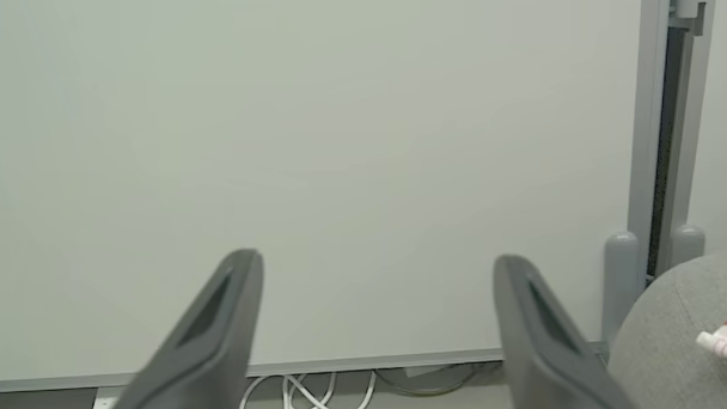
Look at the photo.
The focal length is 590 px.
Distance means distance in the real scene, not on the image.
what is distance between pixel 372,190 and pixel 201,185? roughly 0.208 m
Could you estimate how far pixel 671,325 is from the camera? roughly 0.402 m
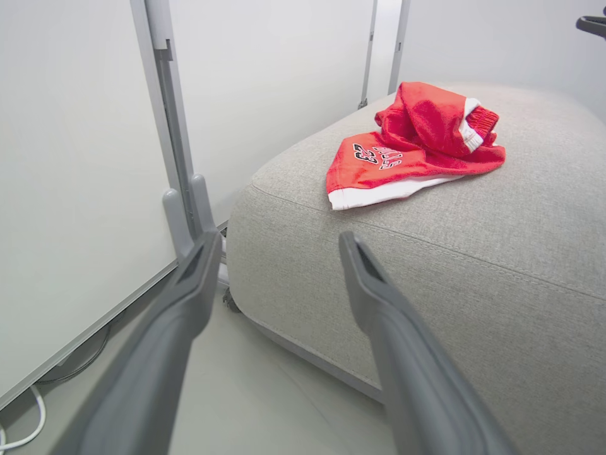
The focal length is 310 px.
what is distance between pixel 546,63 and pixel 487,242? roughly 1.089 m
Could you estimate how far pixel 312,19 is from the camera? roughly 0.863 m
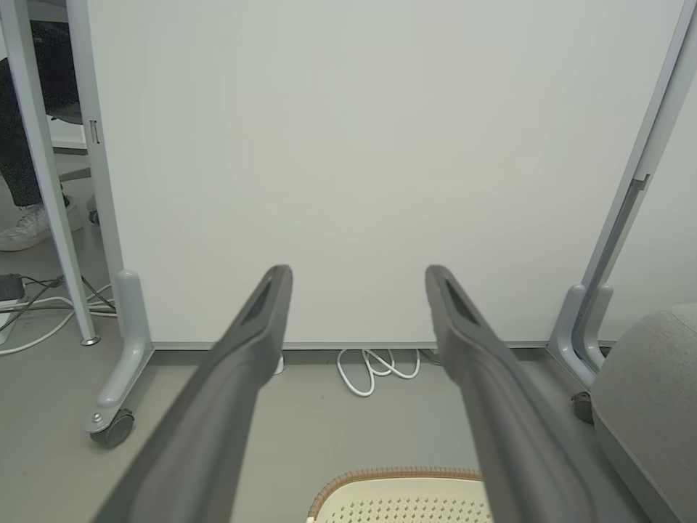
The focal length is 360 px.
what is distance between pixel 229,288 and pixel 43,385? roughly 0.432 m
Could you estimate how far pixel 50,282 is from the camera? roughly 1.060 m
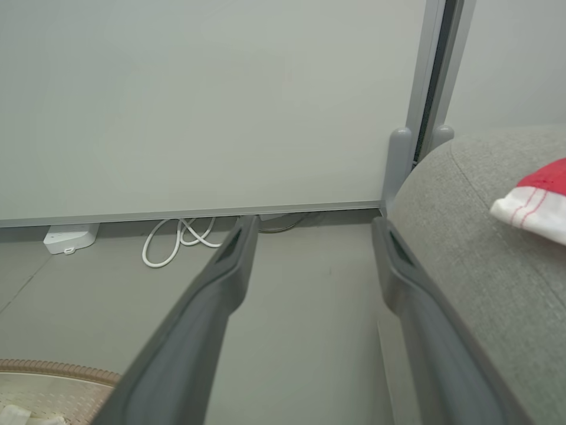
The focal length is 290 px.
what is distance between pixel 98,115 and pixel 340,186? roughly 0.439 m
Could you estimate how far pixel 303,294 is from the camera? roughly 0.530 m
